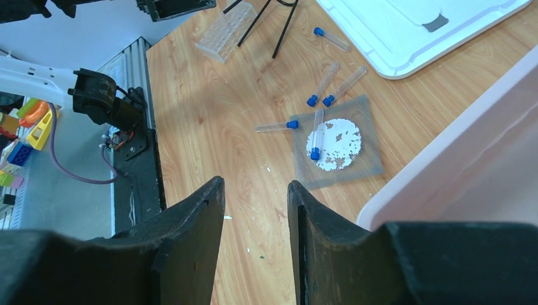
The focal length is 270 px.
x, y, z in centimetres of the white disc relative to the camera (x right, y down, z forward)?
(11.2, -1.7, 39.8)
Describe the tiny blue-capped tube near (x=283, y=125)'s position with the gripper's fingertips as the reference point: three values x, y, z in centimetres, camera axes x right, y down, z forward.
(3.4, -6.0, 30.3)
